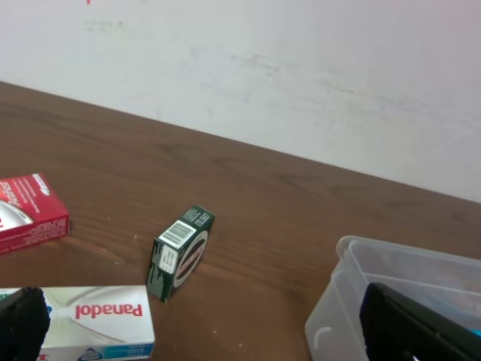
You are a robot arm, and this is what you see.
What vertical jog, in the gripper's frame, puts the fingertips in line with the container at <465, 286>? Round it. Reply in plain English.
The up/down move of the end effector in its own frame that lines it up with the container at <465, 286> is 13 centimetres down.

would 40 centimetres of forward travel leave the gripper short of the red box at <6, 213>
Nope.

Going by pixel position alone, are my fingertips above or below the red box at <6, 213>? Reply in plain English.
The fingertips appear below the red box at <6, 213> in the picture.

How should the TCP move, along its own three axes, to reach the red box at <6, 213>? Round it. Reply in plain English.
Using the gripper's own axes, the move from the fingertips to the red box at <6, 213> is 17 centimetres to the left, 8 centimetres down and 18 centimetres forward.

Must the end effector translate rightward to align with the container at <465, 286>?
Yep.

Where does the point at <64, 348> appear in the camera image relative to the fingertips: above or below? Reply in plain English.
The point at <64, 348> appears below the fingertips in the camera image.

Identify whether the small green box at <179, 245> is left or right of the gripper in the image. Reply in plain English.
Left, I think.

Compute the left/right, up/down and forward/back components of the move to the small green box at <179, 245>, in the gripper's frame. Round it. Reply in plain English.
You'd move 1 centimetre to the left, 8 centimetres down and 14 centimetres forward.

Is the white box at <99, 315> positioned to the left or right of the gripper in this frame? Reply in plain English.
It's left for the white box at <99, 315>.

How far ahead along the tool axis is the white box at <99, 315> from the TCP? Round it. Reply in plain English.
That'd be 10 centimetres.

